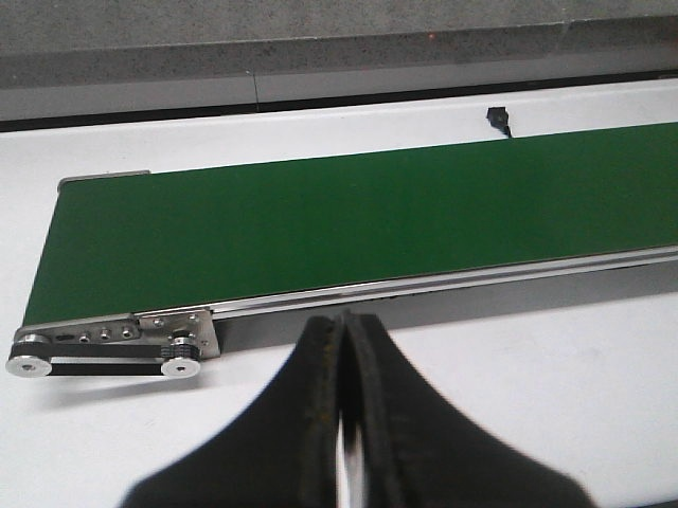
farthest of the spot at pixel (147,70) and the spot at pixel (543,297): the spot at pixel (147,70)
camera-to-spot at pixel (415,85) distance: 65 cm
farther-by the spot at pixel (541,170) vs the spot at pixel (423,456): 40 cm
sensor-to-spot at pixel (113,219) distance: 43 cm
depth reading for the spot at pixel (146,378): 41 cm
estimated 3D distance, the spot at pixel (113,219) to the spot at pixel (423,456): 41 cm
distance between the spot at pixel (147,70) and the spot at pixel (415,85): 32 cm
